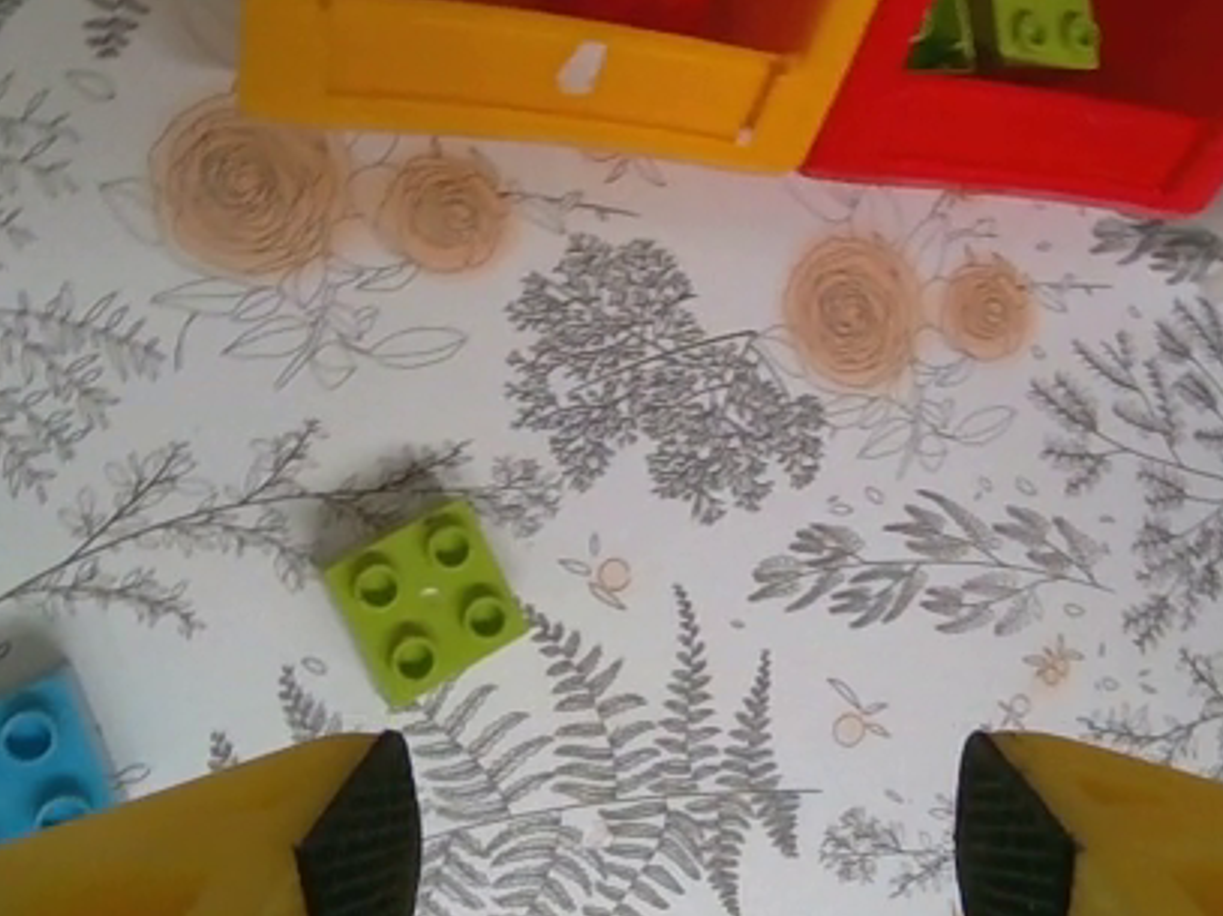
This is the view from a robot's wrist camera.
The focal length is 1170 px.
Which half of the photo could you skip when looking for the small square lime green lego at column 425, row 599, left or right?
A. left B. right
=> B.
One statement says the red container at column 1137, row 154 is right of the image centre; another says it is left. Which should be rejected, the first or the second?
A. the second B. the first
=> A.
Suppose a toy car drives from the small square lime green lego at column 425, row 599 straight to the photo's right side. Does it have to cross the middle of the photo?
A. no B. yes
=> B.
